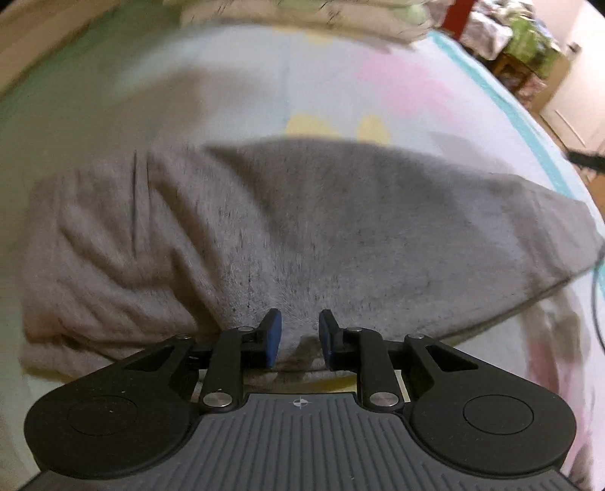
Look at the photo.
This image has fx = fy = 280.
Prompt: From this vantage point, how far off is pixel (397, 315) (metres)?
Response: 0.173

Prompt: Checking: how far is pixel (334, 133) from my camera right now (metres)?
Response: 0.283

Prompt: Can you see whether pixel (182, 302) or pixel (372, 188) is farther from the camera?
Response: pixel (372, 188)

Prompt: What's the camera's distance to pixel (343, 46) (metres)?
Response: 0.457

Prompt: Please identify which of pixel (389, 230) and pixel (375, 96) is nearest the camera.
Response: pixel (389, 230)

